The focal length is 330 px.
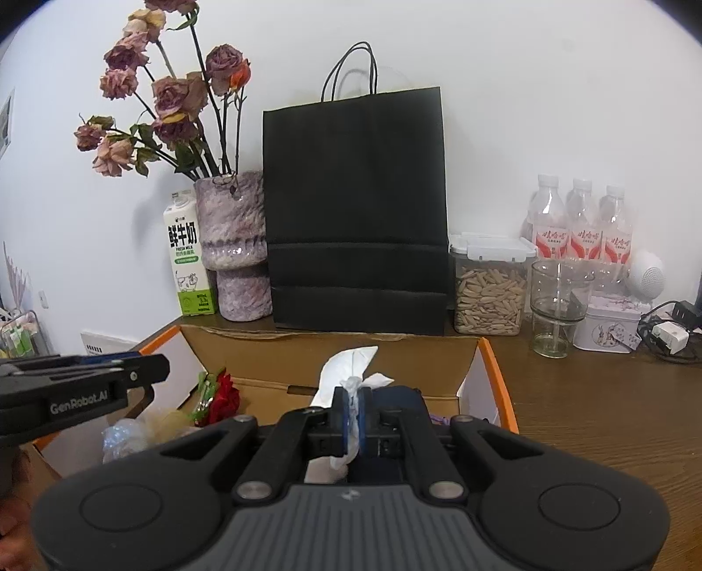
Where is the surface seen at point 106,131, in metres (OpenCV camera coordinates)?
(-0.453, -0.342, 0.396)

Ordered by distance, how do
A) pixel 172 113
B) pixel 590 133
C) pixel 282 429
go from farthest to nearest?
pixel 590 133, pixel 172 113, pixel 282 429

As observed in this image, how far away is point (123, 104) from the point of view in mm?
531

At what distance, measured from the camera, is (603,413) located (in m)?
0.25

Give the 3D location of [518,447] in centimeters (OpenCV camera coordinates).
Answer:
(4.2, 3.3, 7.1)

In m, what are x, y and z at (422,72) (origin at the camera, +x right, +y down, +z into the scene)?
(0.109, -0.380, 0.393)

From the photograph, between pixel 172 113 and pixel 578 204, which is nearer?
pixel 172 113

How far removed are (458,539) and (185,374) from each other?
356mm

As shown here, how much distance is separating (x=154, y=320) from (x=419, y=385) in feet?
2.47

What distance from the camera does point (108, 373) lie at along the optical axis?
0.11 meters

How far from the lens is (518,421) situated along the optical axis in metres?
0.27

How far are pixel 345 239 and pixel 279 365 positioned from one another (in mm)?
192

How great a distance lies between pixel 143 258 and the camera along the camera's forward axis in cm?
69.4

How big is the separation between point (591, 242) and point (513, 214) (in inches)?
5.29

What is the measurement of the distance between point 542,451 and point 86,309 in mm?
1275

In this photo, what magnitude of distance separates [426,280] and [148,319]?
29.55 inches

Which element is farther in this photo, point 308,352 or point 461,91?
point 461,91

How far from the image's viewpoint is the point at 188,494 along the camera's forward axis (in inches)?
1.95

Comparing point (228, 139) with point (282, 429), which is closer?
point (282, 429)

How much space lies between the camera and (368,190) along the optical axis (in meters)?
0.39

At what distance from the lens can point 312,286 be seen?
463 millimetres

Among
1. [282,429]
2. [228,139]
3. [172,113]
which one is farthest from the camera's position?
[228,139]

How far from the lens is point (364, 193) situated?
39.6cm
